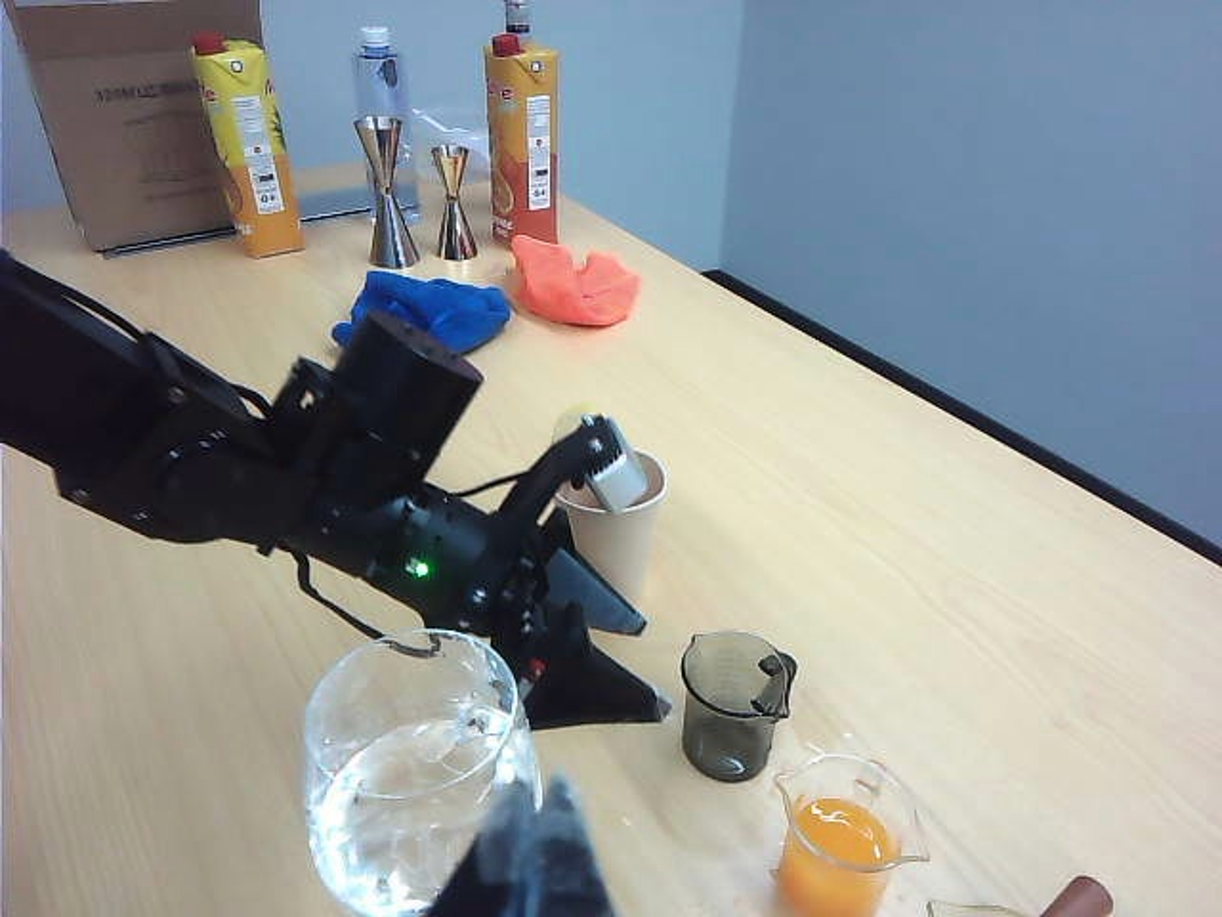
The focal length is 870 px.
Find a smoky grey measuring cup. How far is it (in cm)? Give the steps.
Location: (736, 677)
Opposite edges: (717, 777), (745, 633)
Span in the image = sqrt((745 - 717)**2 + (777 - 633)**2) = 147 px
Actual span ~ 7.8 cm
Distance = focal length * actual span / span in the image = 870 * 7.8 / 147 = 46.2 cm
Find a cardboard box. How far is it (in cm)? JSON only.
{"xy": [117, 94], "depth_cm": 95.9}
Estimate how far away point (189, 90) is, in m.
0.997
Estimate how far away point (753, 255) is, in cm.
275.1
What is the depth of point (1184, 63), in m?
1.515
